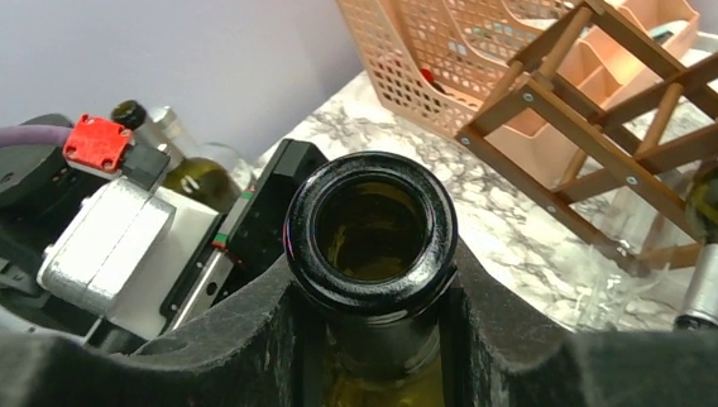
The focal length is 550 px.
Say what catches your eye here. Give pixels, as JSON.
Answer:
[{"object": "reddish-brown lattice rack", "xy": [626, 129]}]

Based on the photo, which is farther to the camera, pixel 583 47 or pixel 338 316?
pixel 583 47

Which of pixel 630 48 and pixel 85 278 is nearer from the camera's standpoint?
pixel 85 278

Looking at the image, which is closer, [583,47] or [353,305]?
[353,305]

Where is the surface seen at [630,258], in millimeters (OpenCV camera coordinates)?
(255, 52, 498)

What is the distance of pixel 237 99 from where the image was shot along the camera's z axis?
858 millimetres

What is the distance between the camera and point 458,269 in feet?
0.356

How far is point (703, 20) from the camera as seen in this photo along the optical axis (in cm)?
68.2

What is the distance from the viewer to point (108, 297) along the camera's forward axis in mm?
191

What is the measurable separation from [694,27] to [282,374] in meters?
0.782

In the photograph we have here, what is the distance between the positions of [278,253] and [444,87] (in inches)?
23.72

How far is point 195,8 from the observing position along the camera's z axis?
0.767m

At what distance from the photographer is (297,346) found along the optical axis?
9.8 centimetres

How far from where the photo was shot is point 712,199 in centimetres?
36.5

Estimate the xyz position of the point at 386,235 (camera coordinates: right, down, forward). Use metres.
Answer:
(0.006, 0.007, 0.122)

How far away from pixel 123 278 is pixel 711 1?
2.502ft

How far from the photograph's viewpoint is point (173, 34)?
2.511 feet

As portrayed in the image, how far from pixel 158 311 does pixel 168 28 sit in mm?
623
